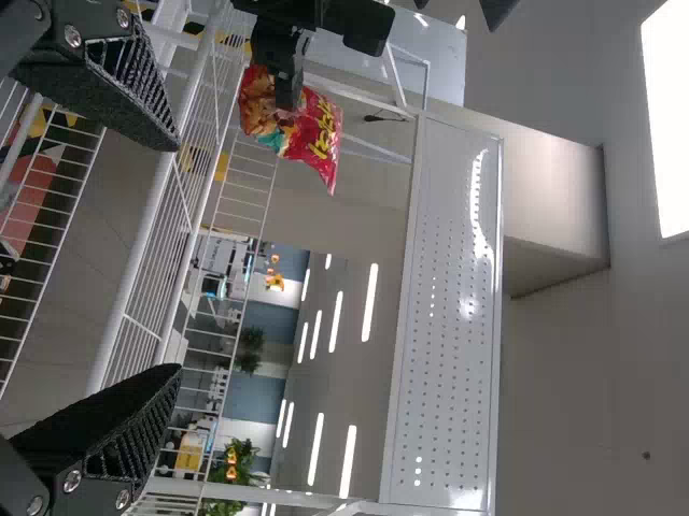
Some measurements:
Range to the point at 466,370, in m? Estimated at 0.70 metres.
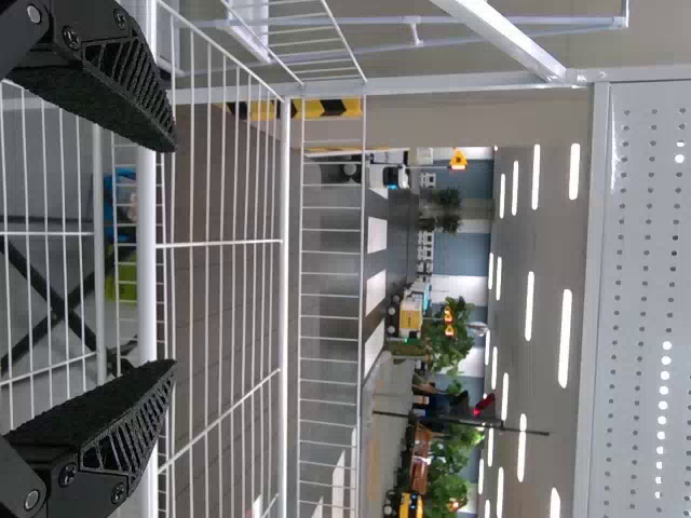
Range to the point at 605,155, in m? Estimated at 0.44 metres.
